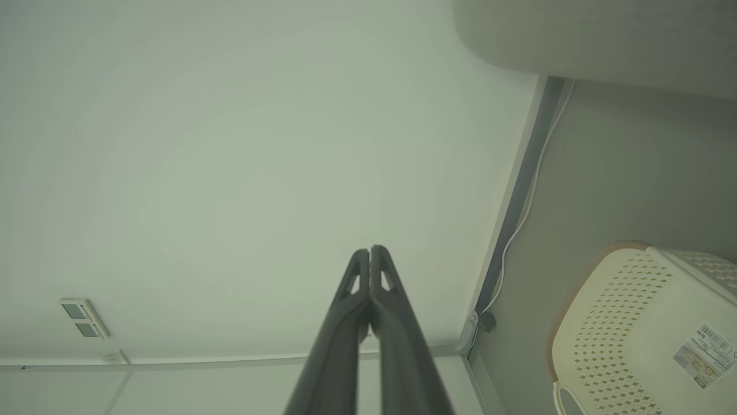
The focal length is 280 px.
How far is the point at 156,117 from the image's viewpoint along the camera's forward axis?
59.4 cm

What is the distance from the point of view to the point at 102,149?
619 mm

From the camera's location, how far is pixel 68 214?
0.683 meters

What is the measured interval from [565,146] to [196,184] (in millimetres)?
868

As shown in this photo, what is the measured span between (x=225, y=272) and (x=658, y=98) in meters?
1.005

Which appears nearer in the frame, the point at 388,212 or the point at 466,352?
the point at 388,212

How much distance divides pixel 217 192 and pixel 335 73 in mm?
395

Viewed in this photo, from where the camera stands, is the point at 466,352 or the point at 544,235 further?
the point at 466,352

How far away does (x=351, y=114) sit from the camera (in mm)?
643

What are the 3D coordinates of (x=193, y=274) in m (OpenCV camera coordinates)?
(-0.487, 0.125, 0.805)

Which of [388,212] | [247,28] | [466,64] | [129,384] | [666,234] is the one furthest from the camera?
[129,384]

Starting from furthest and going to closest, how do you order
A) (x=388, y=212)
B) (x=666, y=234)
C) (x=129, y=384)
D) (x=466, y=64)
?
(x=129, y=384) > (x=388, y=212) > (x=466, y=64) > (x=666, y=234)

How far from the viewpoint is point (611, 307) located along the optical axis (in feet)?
1.379

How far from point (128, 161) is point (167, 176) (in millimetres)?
86

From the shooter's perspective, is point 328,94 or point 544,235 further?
point 544,235

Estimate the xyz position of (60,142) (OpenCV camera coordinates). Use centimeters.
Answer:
(-67.1, -19.3, 59.9)

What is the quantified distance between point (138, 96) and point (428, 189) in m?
0.679

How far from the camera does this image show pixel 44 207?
0.669 meters

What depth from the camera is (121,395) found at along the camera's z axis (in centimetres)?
91.9

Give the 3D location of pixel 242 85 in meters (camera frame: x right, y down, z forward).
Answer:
(-0.255, -0.301, 0.587)

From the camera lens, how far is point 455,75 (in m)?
0.630

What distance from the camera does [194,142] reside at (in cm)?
63.0

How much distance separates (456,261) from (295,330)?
0.567 m
